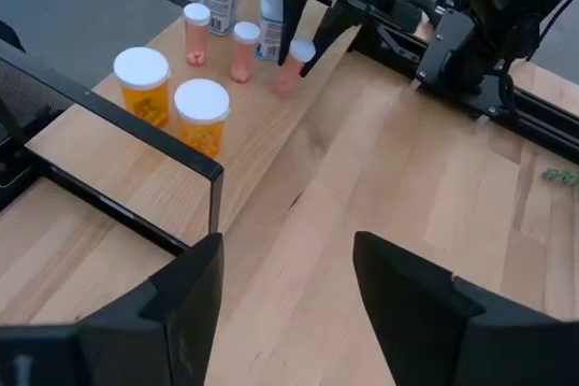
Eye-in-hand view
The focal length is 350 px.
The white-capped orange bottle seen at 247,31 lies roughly 30 centimeters from the fingertips.
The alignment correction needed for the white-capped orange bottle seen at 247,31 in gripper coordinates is 3 centimeters to the left and 8 centimeters up.
